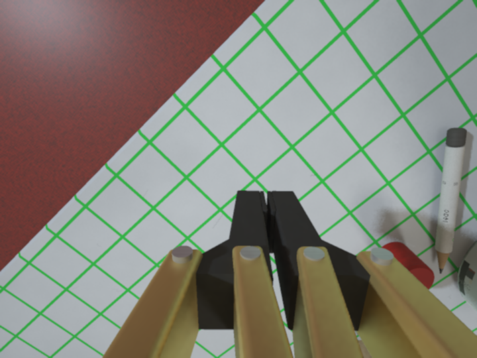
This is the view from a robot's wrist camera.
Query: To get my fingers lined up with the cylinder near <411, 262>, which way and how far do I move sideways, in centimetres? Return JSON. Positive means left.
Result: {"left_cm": -9.0}
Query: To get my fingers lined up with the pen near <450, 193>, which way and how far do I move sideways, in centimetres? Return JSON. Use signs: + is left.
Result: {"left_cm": -11.5}
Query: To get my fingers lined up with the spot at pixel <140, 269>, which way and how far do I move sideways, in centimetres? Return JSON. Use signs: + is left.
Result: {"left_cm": 7.5}
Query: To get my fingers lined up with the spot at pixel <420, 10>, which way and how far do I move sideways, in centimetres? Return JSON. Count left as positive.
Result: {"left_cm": -8.2}
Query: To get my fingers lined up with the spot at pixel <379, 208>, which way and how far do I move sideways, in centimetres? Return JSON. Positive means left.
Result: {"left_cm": -7.9}
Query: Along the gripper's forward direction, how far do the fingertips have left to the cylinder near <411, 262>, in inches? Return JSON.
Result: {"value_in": 1.7}
